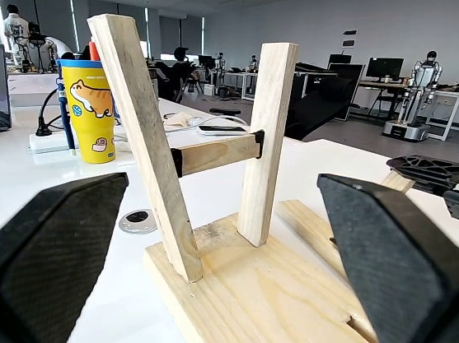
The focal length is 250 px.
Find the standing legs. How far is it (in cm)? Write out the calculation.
Position in the image: (267, 146)
Edge pixels: (251, 243), (280, 42)
Apparent span = √((280 − 251)² + (243 − 42)²) = 203 px
Physical span ≈ 21.3 cm
Depth = focal length × physical span ÷ apparent span = 250 × 21.3 ÷ 203 = 26.2 cm
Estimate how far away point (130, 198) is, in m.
0.404
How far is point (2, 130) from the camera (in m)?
0.728
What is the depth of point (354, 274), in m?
0.072
